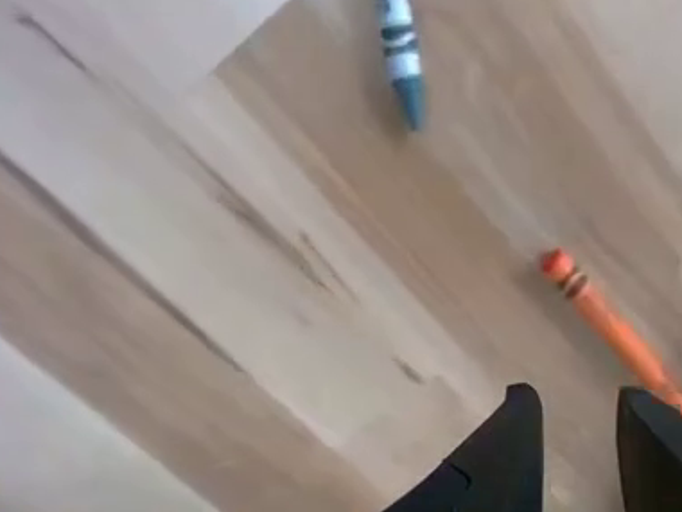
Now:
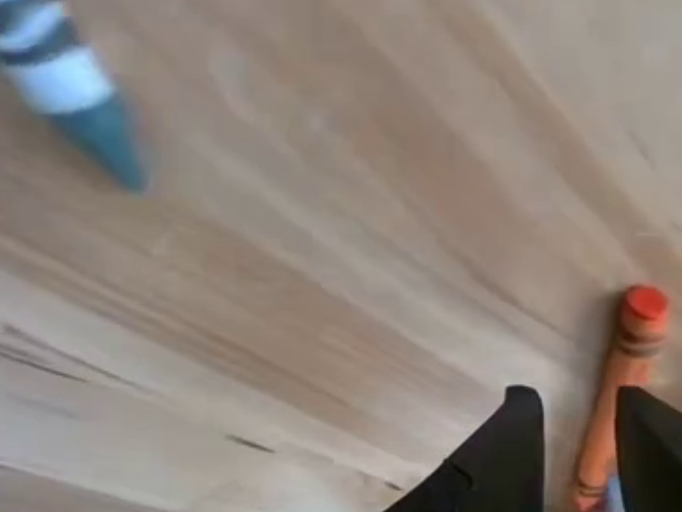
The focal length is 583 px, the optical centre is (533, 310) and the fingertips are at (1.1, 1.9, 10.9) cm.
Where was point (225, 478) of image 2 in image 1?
[380, 412]
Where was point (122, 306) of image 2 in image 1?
[381, 236]
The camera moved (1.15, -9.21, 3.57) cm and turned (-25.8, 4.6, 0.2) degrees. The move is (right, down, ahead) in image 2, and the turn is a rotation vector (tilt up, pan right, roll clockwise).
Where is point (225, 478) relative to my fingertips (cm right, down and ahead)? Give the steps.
In image 1: (380, 412)
Lens distortion: small
With the camera's turn undone = (380, 412) rotated by (25.8, -4.6, -0.2) degrees = (324, 144)
Parallax in y = 144 − 478 = -334 px
Pixels from centre = 144 − 310 = -166 px
Depth = (focal length × move down − pixels from centre × move ahead) ÷ parallax = (583 × (-9.21) − (-166) × 3.57) ÷ (-334) = (-5369.43 − (-592.62)) ÷ (-334) = -4776.81 ÷ (-334) = 14.3 cm
Right of the camera ≈ -7.7 cm
Down from the camera ≈ 4.2 cm
From the fingertips = (right, down, depth) − fingertips = (-7.7, 4.2, 14.3) − (1.1, 1.9, 10.9) = (-8.8, 2.3, 3.4) cm
Would closing now pinch that exact spot? no
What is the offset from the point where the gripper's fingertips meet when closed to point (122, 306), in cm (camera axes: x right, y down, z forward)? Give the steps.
In image 1: (381, 236)
Lens distortion: small
With the camera's turn undone = (381, 236) rotated by (25.8, -4.6, -0.2) degrees = (294, -75)
Parallax in y = -75 − 306 = -381 px
Pixels from centre = -75 − 310 = -385 px
Depth = (focal length × move down − pixels from centre × move ahead) ÷ parallax = (583 × (-9.21) − (-385) × 3.57) ÷ (-381) = (-5369.43 − (-1374.45)) ÷ (-381) = -3994.98 ÷ (-381) = 10.5 cm
Right of the camera = (x − centre x) × depth ÷ focal length = (122 − 533) × 10.5 ÷ 583 = -7.4 cm
Down from the camera = (y − centre y) × depth ÷ focal length = (306 − 310) × 10.5 ÷ 583 = -0.1 cm
From the fingertips = (right, down, depth) − fingertips = (-7.4, -0.1, 10.5) − (1.1, 1.9, 10.9) = (-8.5, -2.0, -0.4) cm
Would closing now pinch that exact spot? no
